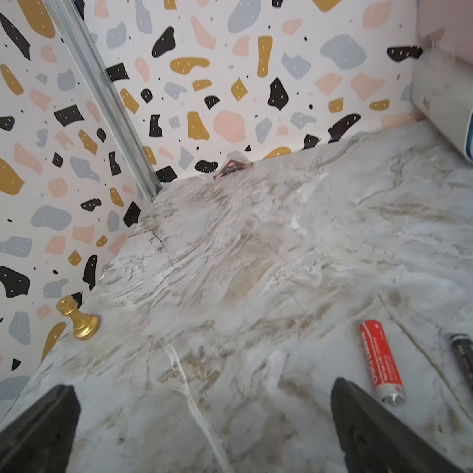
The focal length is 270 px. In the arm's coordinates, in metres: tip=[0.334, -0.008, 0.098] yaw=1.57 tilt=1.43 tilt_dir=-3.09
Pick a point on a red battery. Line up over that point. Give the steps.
Red battery: at (380, 361)
Where the gripper would land: below the image
Offset right in the image ~ 0.084 m
Offset up in the image ~ 0.045 m
Image right, in the arm's axes = (cos(yaw), sin(yaw)) = (cos(1.57), sin(1.57)) = (0.001, 1.000)
Image up, in the arm's axes = (-sin(yaw), cos(yaw)) = (-1.000, 0.001)
Move = offset right * image right + offset up * image up = 0.084 * (0.001, 1.000) + 0.045 * (-1.000, 0.001) = (-0.045, 0.084) m
Goal = tip + move = (0.334, -0.008) + (-0.045, 0.084) = (0.289, 0.076) m
Length of the move = sqrt((-0.045)**2 + 0.084**2) = 0.095 m
Lined up before moving (within 0.02 m)? 0.095 >= 0.02, so no
